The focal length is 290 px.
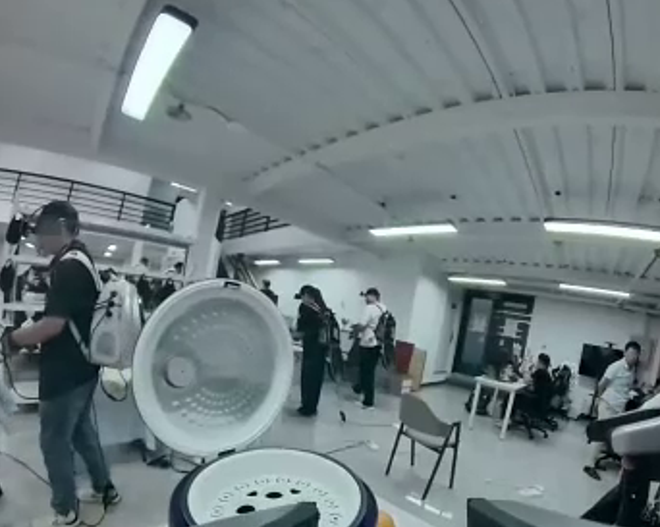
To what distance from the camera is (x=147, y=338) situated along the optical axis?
348 mm

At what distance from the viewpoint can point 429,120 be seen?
2.257m

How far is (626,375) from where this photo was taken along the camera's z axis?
203.2 cm

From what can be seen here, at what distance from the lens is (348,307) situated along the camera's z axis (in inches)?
206.70

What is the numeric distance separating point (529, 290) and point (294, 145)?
4.366 meters

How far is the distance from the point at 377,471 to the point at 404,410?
65.1cm

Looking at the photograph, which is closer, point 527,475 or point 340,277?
point 527,475

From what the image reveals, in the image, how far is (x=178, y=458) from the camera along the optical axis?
1860mm

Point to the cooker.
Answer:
[271, 510]

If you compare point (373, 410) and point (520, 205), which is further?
point (373, 410)

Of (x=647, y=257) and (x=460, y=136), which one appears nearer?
(x=460, y=136)

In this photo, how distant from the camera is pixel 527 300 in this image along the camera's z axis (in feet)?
14.689

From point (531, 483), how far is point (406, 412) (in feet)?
5.137

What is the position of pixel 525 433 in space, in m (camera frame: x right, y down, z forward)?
(2.838, 2.327, 3.134)

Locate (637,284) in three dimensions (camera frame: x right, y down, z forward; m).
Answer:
(4.952, -0.081, 3.337)

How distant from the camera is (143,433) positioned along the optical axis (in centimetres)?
173.6

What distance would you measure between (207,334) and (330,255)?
200.80 inches

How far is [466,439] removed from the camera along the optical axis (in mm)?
2849
